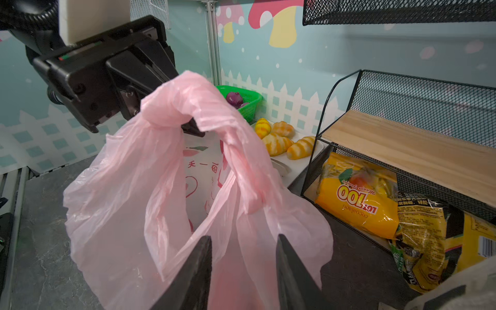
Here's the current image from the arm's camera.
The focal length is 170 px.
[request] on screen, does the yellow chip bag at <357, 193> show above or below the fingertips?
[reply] The yellow chip bag at <357, 193> appears above the fingertips in the camera image.
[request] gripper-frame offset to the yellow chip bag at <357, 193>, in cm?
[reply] The gripper should go 21.6 cm to the right, 12.9 cm down and 19.1 cm forward.
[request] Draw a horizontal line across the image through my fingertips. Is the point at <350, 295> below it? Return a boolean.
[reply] True.
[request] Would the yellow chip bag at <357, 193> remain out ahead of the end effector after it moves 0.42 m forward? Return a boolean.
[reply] false
